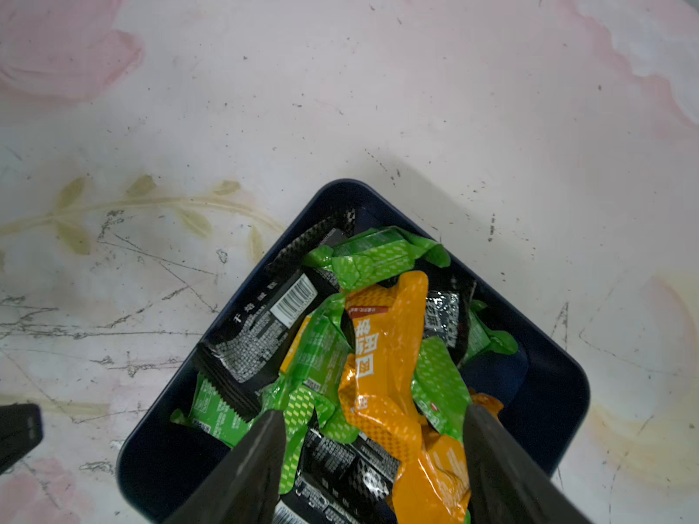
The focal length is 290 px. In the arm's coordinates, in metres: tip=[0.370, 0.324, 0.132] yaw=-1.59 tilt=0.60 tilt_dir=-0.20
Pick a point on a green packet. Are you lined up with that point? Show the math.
Green packet: pixel (380, 253)
Where the gripper would land if it went straight down: (360, 381)
Offset right in the picture ~ 0.010 m
Offset up in the picture ~ 0.059 m
Picture right, in the arm's axes = (cos(yaw), sin(yaw)) = (cos(-1.59), sin(-1.59)) = (-0.019, -1.000)
Picture up, in the arm's axes = (-sin(yaw), cos(yaw)) = (1.000, -0.019)
Move = offset right * picture right + offset up * picture up = 0.010 * (-0.019, -1.000) + 0.059 * (1.000, -0.019) = (0.059, -0.011) m
Goal = tip + move = (0.370, 0.324) + (0.059, -0.011) = (0.429, 0.313) m
Length of the move = sqrt(0.059**2 + (-0.011)**2) = 0.060 m
Lined up (within 0.02 m)? 0.060 >= 0.02, so no
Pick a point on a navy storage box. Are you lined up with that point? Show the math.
Navy storage box: pixel (170, 455)
Where the gripper would land if it went straight down: (360, 381)
Offset right in the picture ~ -0.106 m
Offset up in the picture ~ -0.048 m
Picture right, in the arm's axes = (cos(yaw), sin(yaw)) = (cos(-1.59), sin(-1.59)) = (-0.019, -1.000)
Picture up, in the arm's axes = (-sin(yaw), cos(yaw)) = (1.000, -0.019)
Move = offset right * picture right + offset up * picture up = -0.106 * (-0.019, -1.000) + (-0.048) * (1.000, -0.019) = (-0.046, 0.107) m
Goal = tip + move = (0.370, 0.324) + (-0.046, 0.107) = (0.324, 0.431) m
Length of the move = sqrt((-0.046)**2 + 0.107**2) = 0.116 m
Lined up (within 0.02 m)? 0.116 >= 0.02, so no
